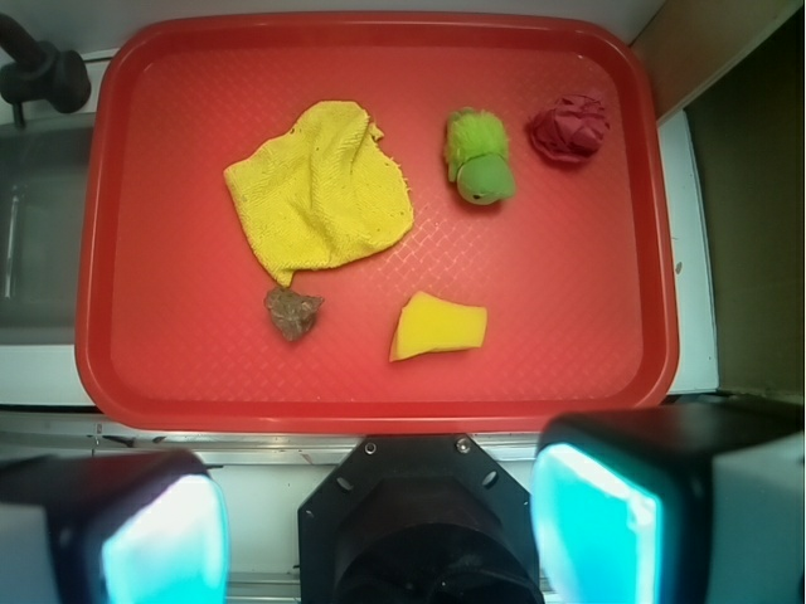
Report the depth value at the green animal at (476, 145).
Somewhere near 10.7 inches.

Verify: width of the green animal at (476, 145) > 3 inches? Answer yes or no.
no

